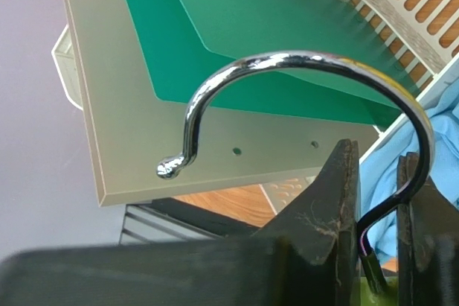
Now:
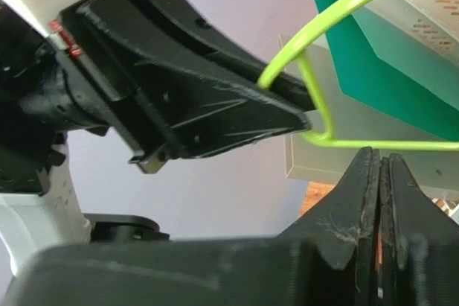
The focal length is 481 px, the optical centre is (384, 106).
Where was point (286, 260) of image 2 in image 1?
on the gripper
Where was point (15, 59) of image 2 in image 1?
out of view
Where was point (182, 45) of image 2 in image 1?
out of view
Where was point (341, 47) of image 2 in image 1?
[151, 13]
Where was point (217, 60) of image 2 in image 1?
out of view
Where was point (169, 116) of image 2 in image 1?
out of view
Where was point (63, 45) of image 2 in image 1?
out of view
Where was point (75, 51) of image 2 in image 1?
out of view
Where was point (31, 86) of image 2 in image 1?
out of view
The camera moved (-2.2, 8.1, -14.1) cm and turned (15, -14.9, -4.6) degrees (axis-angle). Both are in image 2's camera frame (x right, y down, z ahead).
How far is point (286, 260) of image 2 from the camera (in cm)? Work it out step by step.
In image 1: it moves with the camera, so can't triangulate
Depth ≈ 3.5 cm
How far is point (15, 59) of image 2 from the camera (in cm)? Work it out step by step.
In image 1: out of view, so can't triangulate
Depth ≈ 28.2 cm
